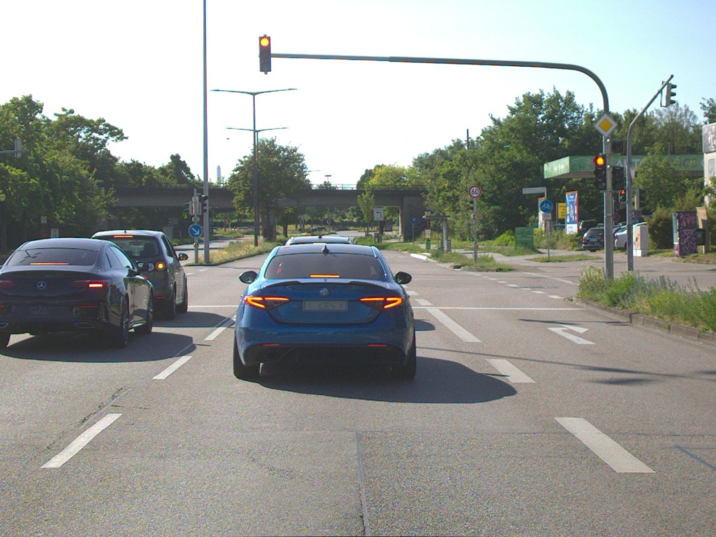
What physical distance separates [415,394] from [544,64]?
21.7m

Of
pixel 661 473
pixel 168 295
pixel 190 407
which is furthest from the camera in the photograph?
pixel 168 295

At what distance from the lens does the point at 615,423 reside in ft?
41.7

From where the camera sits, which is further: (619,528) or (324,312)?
(324,312)

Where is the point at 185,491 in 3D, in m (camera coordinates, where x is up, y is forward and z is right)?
(-1.32, 9.16, -1.03)

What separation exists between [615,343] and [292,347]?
8.18m

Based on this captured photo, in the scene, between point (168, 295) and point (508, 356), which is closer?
point (508, 356)

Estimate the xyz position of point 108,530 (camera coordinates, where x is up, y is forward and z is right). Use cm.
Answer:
(-134, 787, -128)

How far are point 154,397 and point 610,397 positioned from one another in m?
4.35

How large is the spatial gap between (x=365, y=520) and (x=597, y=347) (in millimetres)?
13245

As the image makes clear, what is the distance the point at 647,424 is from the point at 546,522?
4638mm

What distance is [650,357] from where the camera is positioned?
1944cm

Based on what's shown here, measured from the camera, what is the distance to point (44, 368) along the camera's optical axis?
17.4 meters

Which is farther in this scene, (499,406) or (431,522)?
(499,406)

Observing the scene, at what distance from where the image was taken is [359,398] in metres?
14.4

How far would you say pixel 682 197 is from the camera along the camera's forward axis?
261 ft

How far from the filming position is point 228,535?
25.5 feet

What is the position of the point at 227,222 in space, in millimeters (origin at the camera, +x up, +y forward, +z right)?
(2141, 71137, -6046)

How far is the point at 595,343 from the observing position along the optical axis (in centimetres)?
2202

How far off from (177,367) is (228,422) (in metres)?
4.80

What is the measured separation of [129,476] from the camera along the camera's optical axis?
9.81 metres

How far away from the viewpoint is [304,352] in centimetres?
1522

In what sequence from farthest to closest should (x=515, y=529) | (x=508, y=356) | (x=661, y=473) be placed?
(x=508, y=356)
(x=661, y=473)
(x=515, y=529)
